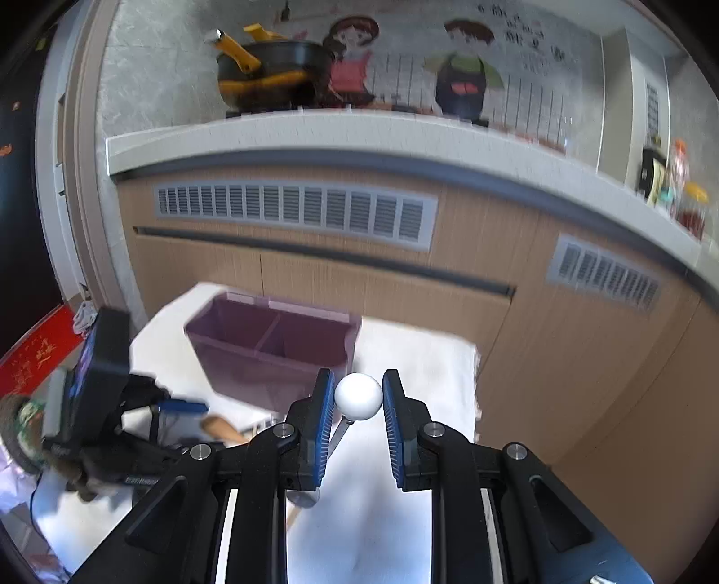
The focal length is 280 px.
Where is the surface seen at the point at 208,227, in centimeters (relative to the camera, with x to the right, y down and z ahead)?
(-29.5, -15.3, 47.5)

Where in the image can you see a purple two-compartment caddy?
(270, 351)

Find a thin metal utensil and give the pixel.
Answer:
(339, 436)

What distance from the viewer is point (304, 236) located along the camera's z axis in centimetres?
43.6

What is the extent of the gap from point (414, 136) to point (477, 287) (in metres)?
0.24

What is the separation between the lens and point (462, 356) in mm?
404

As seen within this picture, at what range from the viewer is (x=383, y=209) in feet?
1.24

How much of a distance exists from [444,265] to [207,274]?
0.48m

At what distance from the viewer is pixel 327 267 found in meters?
0.46

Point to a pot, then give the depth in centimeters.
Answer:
(270, 76), 43.5 centimeters

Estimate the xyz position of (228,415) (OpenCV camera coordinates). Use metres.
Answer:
(-0.159, 0.135, 0.294)

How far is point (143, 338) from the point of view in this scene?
1.251 feet

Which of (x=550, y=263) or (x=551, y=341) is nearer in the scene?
(x=550, y=263)

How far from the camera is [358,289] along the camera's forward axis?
1.511 feet

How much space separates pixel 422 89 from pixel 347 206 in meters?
0.66

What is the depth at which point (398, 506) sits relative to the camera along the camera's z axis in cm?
21.6

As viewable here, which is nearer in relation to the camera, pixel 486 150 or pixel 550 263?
pixel 486 150

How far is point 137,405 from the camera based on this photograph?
7.17 inches

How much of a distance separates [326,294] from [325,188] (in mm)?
182

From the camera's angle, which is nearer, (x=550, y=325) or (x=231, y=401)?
(x=231, y=401)
